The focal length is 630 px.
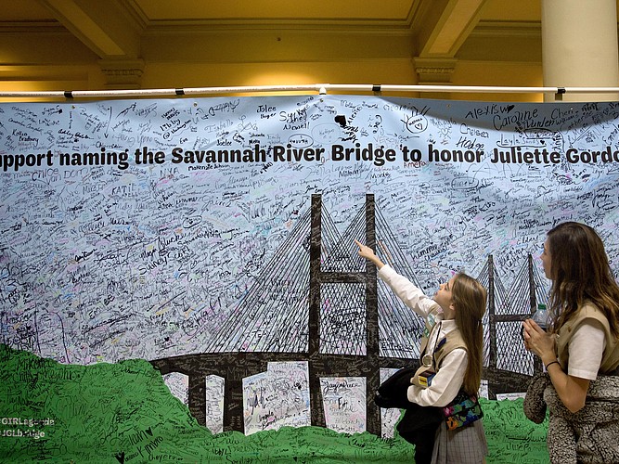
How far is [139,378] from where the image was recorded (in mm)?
2874

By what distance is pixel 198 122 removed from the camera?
9.79 ft

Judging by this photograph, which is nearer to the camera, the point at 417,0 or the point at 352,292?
the point at 352,292

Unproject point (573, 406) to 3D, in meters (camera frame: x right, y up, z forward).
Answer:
(0.76, -0.50, 1.79)

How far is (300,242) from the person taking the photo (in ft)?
9.57

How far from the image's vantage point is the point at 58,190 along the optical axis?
2.98 m

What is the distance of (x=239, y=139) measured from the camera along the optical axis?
2970 millimetres

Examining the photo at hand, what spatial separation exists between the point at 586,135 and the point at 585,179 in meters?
0.22

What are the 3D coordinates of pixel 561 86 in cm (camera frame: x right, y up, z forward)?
(129, 74, 317)

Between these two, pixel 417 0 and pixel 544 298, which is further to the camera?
pixel 417 0

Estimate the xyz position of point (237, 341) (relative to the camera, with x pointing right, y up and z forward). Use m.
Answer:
(-0.33, -0.51, 2.88)

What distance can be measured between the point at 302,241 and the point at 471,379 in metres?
1.03

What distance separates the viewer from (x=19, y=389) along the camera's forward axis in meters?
2.87

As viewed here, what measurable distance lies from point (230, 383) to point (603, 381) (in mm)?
1615

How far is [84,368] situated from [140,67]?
5042mm

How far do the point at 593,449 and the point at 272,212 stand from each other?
65.8 inches

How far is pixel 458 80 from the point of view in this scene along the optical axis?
7453 mm

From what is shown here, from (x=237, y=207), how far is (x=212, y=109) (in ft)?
1.61

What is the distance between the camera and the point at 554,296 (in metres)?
1.91

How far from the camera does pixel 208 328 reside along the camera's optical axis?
2.89 metres
